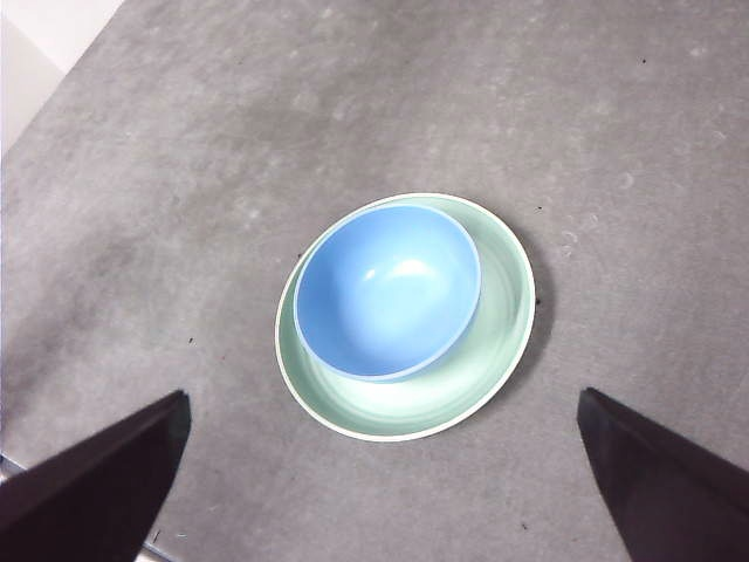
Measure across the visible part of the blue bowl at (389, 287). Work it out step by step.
Physical span ≈ 13.3 cm
Edges: (332, 368), (443, 213)
Span in pixels = √((443 − 332)² + (368 − 213)²) = 191 px
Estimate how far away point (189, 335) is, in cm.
47.2
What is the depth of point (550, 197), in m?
0.416
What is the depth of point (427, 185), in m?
0.462
